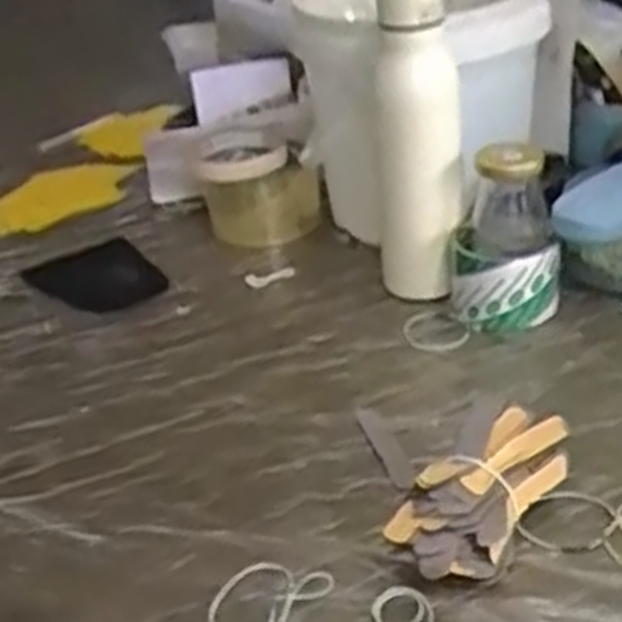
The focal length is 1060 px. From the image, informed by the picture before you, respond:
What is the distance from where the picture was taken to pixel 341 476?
0.660 meters

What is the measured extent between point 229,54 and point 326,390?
0.587 meters

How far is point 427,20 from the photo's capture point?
2.487 ft

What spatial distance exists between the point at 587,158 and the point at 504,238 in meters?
0.169

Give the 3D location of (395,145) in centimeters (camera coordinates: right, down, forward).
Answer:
(6.3, -12.3, 80.3)

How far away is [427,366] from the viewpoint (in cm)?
76.7

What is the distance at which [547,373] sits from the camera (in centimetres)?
74.3

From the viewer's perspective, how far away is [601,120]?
0.893 m

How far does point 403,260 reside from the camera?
0.841m

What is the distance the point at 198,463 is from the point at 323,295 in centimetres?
23.0

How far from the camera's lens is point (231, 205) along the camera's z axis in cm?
96.3

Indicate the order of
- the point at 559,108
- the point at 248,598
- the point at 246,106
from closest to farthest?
the point at 248,598 < the point at 559,108 < the point at 246,106

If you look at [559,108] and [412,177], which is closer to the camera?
[412,177]

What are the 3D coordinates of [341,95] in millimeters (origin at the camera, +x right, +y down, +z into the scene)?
(27, -181, 918)

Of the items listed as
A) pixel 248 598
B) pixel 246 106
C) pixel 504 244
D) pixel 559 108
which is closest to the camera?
pixel 248 598

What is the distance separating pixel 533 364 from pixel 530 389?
34mm

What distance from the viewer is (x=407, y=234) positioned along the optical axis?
0.832 metres

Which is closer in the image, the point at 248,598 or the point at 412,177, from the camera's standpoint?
the point at 248,598

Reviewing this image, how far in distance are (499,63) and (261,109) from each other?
11.85 inches

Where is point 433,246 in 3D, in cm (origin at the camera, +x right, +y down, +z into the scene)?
(9.5, -4.9, 82.4)

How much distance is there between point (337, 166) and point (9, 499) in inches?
16.20

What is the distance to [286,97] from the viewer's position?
3.571ft
